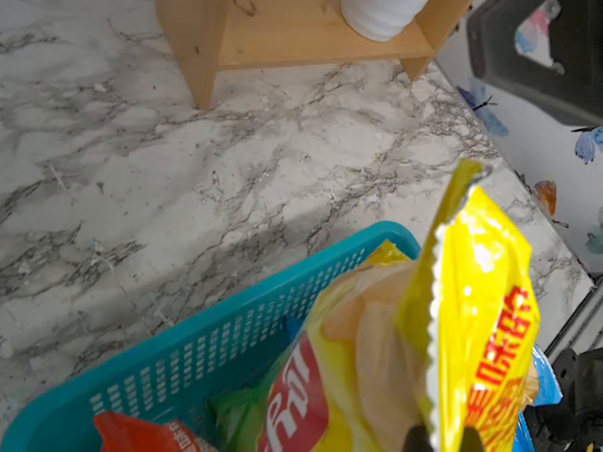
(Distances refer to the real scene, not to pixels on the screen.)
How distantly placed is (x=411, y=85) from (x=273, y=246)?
1.249 ft

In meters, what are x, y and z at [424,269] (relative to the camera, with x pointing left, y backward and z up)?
(-0.020, -0.072, -0.007)

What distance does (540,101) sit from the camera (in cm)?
11.2

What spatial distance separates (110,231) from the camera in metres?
0.524

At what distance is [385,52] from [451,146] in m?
0.185

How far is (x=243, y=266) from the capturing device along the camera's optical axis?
1.789 ft

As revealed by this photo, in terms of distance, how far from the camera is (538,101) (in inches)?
4.42

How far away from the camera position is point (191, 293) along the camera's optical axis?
20.48 inches

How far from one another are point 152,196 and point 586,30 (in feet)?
1.606

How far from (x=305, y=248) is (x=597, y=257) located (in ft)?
1.806

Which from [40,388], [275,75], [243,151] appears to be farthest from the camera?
[275,75]

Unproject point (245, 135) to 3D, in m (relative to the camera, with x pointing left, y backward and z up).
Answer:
(0.061, -0.616, 0.108)

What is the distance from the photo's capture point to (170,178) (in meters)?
0.565

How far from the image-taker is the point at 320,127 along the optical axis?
659mm

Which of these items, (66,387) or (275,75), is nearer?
(66,387)

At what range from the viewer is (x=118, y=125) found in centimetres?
57.2

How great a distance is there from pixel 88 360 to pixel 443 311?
460mm

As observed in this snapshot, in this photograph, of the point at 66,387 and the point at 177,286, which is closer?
the point at 66,387

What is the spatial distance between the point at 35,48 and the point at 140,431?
17.73 inches

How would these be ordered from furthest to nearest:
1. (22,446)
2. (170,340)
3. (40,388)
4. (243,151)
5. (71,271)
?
(243,151) → (71,271) → (40,388) → (170,340) → (22,446)

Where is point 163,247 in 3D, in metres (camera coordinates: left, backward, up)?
(0.129, -0.532, -0.018)

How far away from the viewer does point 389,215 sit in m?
0.631
